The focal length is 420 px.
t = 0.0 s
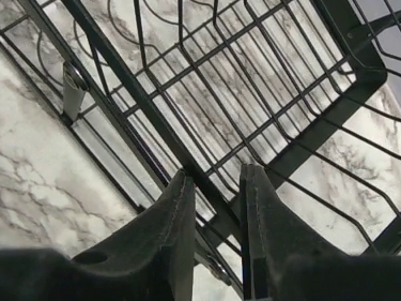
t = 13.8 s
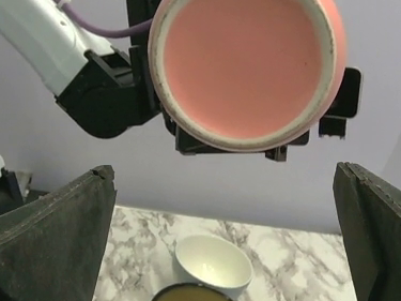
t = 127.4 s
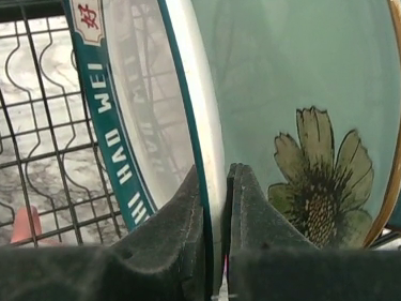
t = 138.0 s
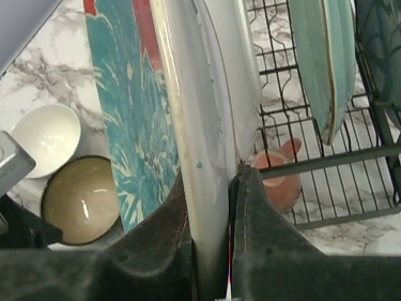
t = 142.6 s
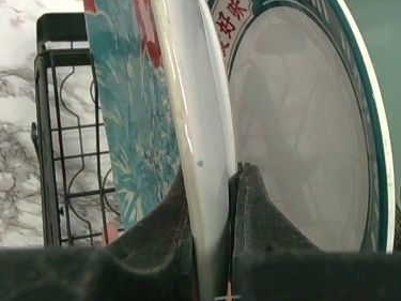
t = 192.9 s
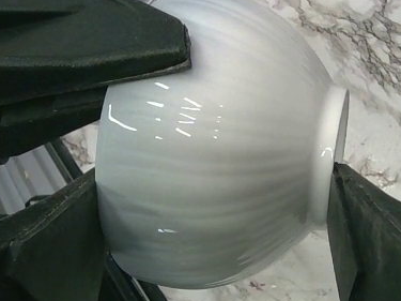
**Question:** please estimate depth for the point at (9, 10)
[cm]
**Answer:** 12.6 centimeters

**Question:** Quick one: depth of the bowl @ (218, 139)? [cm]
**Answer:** 11.8 centimeters

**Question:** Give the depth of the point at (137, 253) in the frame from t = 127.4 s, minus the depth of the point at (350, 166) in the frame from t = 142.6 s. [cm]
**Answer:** -7.1 centimeters

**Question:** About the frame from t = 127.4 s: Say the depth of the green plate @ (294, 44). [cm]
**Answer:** 17.9 centimeters

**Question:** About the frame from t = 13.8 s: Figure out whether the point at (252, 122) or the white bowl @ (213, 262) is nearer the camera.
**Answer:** the point at (252, 122)

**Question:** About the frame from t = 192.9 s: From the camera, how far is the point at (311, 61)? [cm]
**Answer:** 14.1 centimeters

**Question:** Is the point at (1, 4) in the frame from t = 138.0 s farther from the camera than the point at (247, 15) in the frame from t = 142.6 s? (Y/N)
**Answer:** Y

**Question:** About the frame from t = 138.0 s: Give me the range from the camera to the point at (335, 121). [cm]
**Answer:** 28.1 centimeters

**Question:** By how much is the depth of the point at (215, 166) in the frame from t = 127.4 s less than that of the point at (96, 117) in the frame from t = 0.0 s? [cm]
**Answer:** 28.3 centimeters

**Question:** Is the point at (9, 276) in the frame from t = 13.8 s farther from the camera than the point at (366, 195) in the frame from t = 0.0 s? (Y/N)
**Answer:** N

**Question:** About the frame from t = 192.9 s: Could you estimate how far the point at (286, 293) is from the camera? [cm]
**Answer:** 36.4 centimeters

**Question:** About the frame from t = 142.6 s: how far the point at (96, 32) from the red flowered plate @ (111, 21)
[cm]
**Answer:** 2.3 centimeters

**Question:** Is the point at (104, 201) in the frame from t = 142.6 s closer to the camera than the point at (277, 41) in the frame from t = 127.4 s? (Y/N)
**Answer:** N

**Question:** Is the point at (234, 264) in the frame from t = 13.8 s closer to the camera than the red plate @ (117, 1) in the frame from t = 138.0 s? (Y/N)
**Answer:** N

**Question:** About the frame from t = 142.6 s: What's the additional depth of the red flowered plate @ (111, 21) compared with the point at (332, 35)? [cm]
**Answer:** 8.6 centimeters

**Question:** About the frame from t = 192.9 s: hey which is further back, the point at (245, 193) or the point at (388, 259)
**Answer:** the point at (245, 193)

